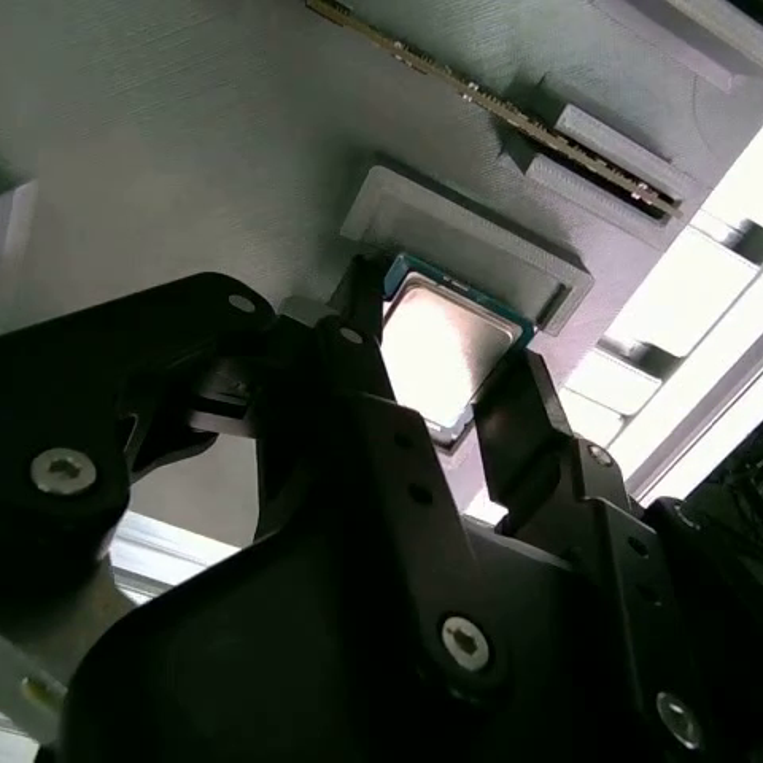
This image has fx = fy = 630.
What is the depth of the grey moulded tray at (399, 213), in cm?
14.9
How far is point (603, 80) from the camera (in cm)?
13.5
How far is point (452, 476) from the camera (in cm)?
19.2
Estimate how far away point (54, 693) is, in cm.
6.0
